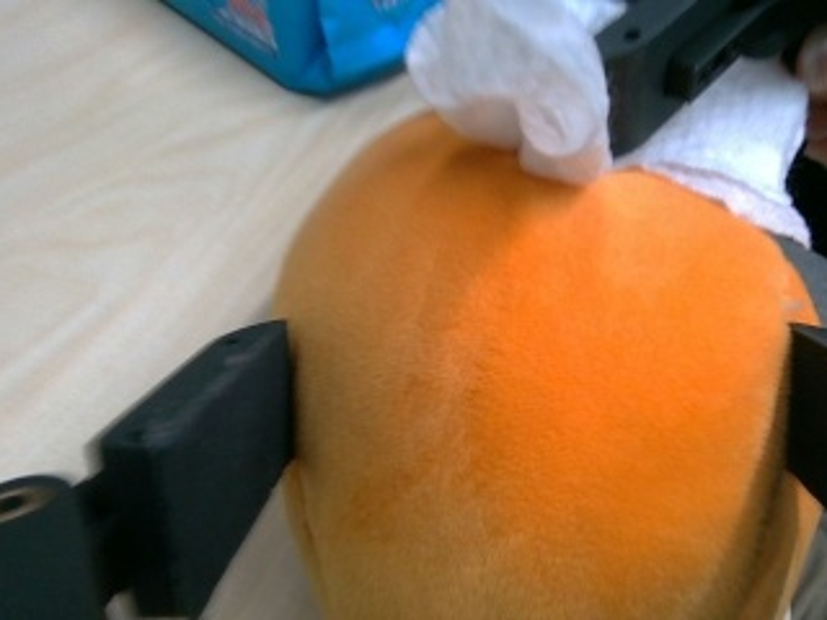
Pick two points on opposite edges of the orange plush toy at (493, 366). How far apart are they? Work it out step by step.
True span ≈ 7.5 cm
Edges: (298, 366), (784, 366)
Span in the image = 784 − 298 = 486 px
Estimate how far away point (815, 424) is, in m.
0.082
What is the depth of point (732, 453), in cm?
7.7
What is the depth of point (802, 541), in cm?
8.8
